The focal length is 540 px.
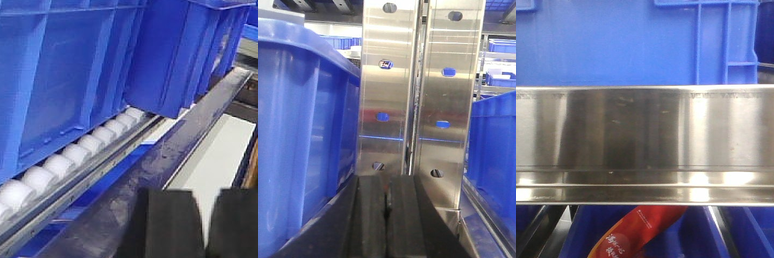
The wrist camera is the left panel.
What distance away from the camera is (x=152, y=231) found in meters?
0.099

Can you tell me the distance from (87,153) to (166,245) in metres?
0.466

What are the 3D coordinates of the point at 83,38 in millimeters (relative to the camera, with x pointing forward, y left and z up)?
(498, 41, 82)

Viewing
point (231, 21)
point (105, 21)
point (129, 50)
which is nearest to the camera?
point (105, 21)

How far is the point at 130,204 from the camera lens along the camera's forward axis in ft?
1.376

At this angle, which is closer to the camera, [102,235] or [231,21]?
[102,235]

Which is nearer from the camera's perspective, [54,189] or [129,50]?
[54,189]

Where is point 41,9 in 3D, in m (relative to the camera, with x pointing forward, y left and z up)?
(0.398, 0.062, 0.086)

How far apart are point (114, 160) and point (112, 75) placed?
96mm

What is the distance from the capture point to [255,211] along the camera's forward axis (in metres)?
0.102

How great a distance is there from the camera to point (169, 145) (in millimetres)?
557

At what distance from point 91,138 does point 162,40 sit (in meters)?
0.167

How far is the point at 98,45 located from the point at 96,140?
0.109 metres

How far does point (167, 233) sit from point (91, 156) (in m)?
0.473

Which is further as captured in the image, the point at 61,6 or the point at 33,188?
the point at 33,188

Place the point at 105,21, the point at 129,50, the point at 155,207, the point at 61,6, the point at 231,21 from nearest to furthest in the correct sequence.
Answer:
the point at 155,207
the point at 61,6
the point at 105,21
the point at 129,50
the point at 231,21

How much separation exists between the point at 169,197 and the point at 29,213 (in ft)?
1.146

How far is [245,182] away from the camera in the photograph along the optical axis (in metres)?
0.410

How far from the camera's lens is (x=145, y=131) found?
2.372ft

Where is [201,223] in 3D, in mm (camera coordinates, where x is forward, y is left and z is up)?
(103, -14, -18)

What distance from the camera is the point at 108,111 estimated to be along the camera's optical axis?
0.624 m

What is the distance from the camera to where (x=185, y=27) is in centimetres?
66.7

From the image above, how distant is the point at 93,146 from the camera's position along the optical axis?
0.578 meters
